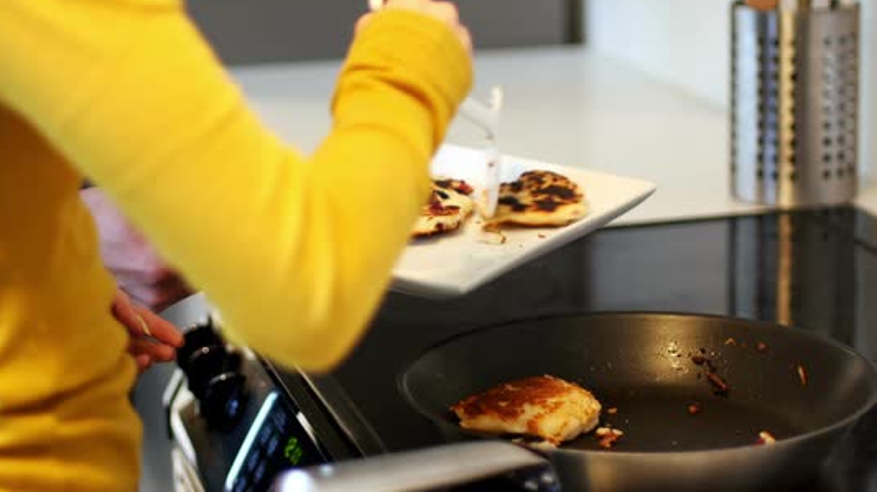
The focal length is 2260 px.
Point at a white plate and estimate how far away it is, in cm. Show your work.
Position in the image: (520, 244)
Endpoints: (395, 270), (645, 181)
Apparent size = √((645 − 395)² + (270 − 181)²) = 265 px
Physical size ≈ 20.3 cm
Distance = focal length × physical size ÷ apparent size = 2260 × 20.3 ÷ 265 = 173.1 cm
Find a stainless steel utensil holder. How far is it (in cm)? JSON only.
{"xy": [795, 104], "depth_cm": 211.5}
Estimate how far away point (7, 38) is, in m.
1.21
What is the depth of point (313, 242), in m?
1.27
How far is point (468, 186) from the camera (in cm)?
188.9
